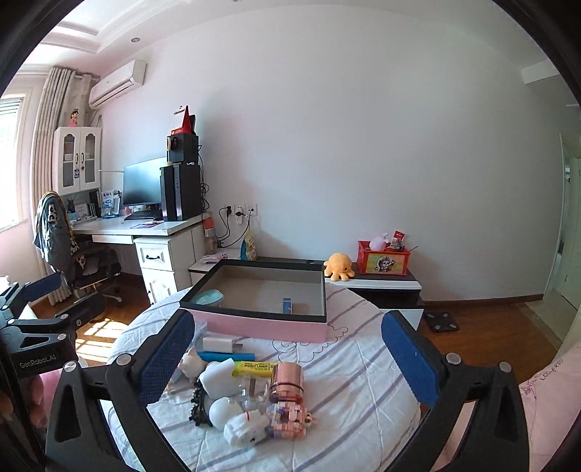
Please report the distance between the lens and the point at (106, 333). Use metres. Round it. 1.18 metres.
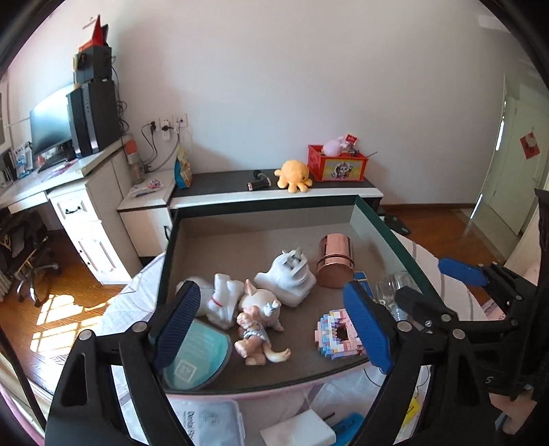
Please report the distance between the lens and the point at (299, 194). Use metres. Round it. 1.05 metres.
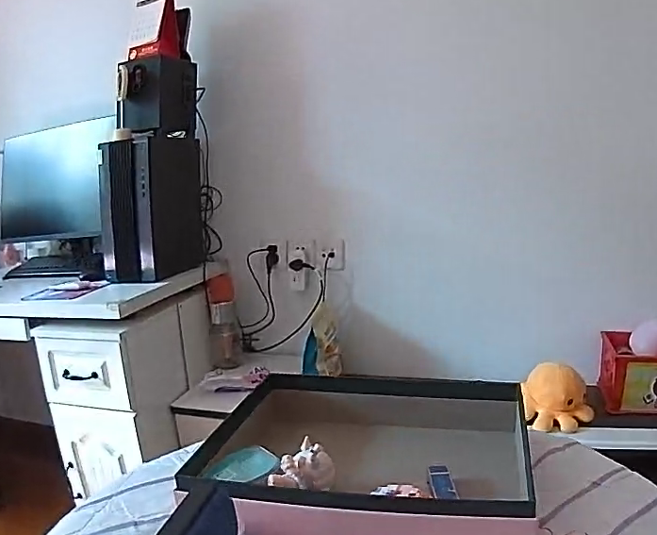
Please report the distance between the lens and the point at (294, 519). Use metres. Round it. 0.40 metres.
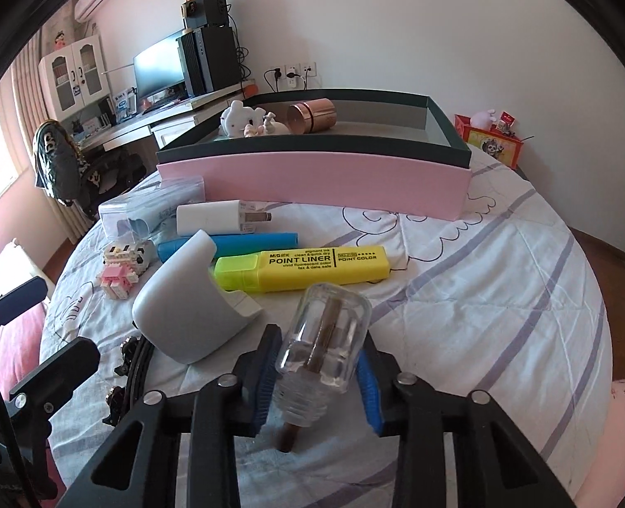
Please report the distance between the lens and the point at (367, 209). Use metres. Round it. 0.19 metres.
